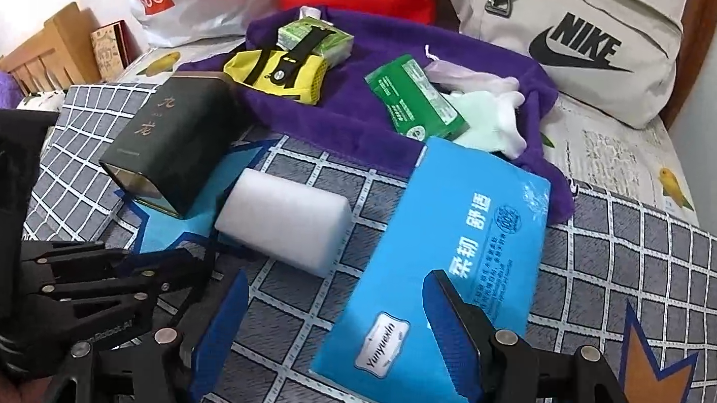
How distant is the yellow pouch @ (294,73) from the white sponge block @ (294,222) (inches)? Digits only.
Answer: 6.8
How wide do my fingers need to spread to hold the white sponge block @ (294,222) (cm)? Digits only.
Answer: 5.0
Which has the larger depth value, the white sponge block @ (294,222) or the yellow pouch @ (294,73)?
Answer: yellow pouch
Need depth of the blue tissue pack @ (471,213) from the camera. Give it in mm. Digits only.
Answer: 151
